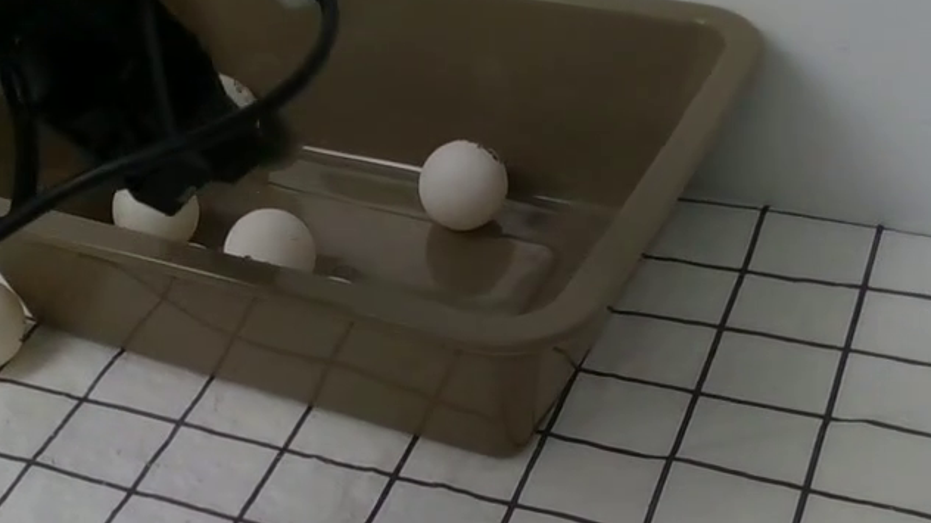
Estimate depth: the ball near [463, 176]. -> 60.6 cm
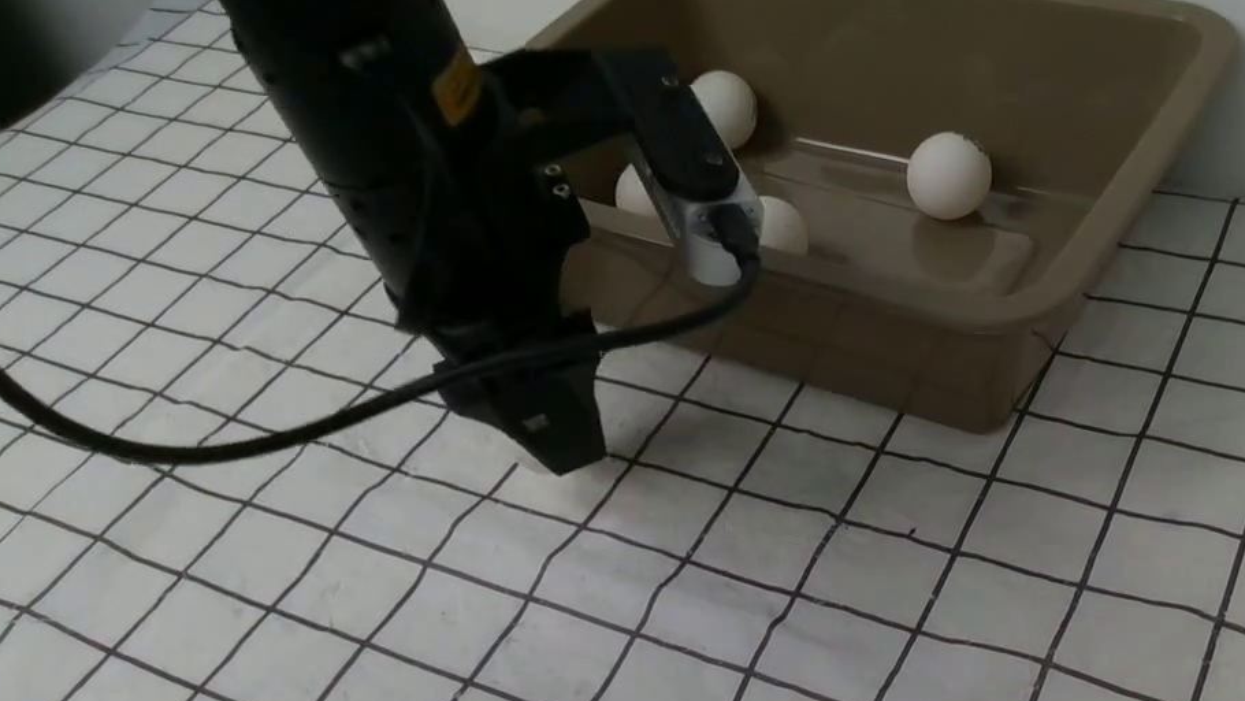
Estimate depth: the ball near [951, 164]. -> 59.3 cm
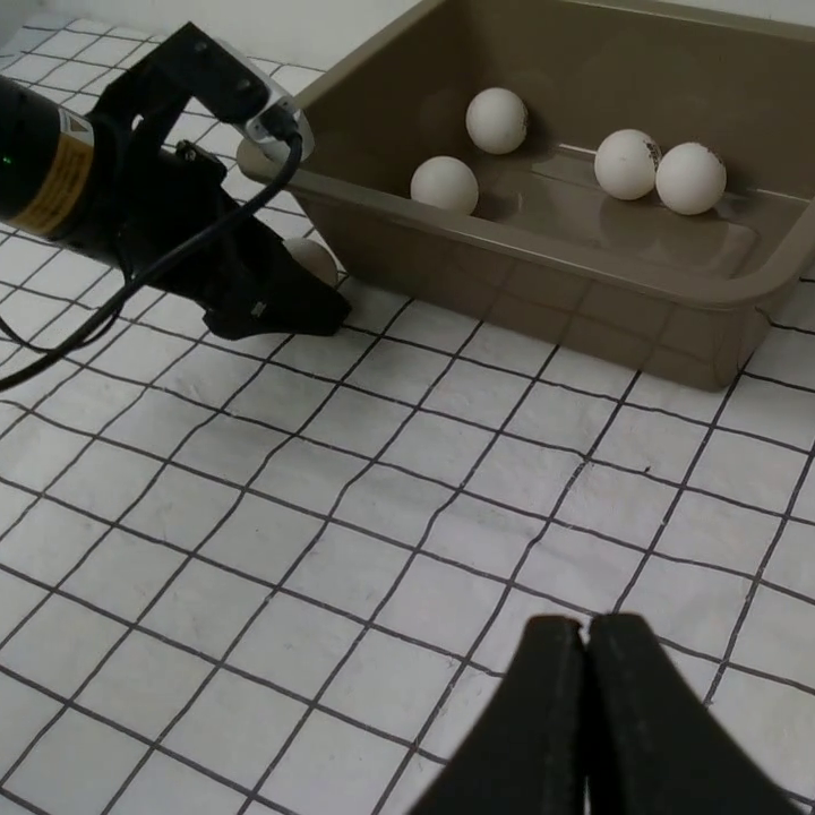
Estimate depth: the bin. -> 44.2 cm
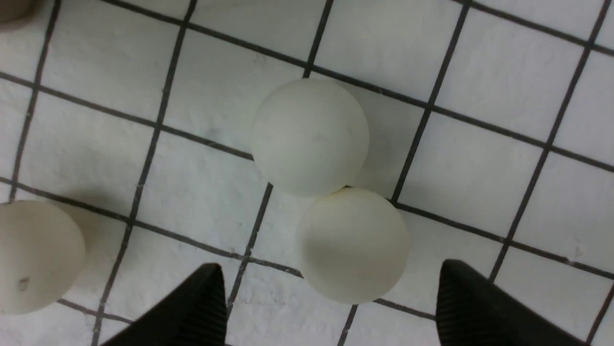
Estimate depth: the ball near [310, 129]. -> 14.5 cm
